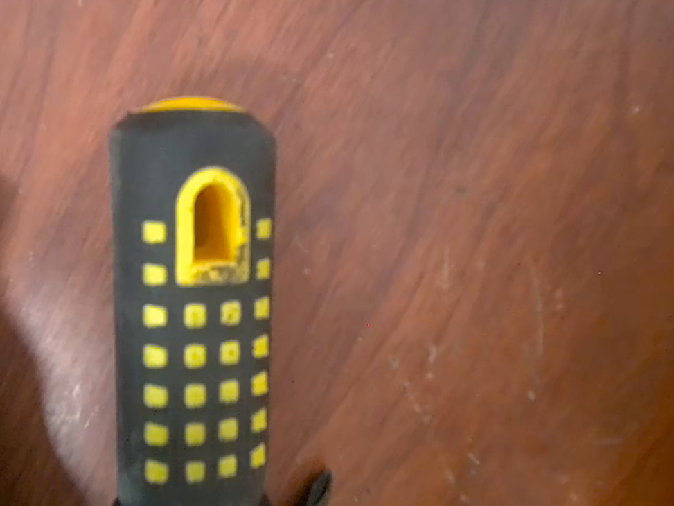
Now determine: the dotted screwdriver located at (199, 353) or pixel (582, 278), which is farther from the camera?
pixel (582, 278)
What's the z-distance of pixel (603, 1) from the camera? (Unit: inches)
4.1in
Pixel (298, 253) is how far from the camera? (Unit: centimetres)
9.2cm
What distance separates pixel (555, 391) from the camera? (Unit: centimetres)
11.1cm
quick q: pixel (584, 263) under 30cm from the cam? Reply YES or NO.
YES
